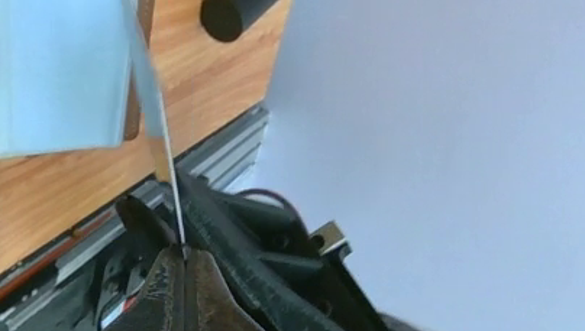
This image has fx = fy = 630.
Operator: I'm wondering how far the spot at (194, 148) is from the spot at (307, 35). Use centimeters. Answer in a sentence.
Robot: The spot at (307, 35) and the spot at (194, 148) are 24.1 centimetres apart.
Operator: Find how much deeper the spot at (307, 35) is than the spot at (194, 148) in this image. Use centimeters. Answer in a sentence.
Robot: The spot at (307, 35) is more remote from the camera than the spot at (194, 148) by 16.6 centimetres.
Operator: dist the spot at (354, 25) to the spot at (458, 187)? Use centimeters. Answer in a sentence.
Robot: Between the spot at (354, 25) and the spot at (458, 187), the distance is 22.4 centimetres.
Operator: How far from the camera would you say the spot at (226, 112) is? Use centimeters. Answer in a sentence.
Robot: The estimated depth of the spot at (226, 112) from the camera is 63.0 centimetres.
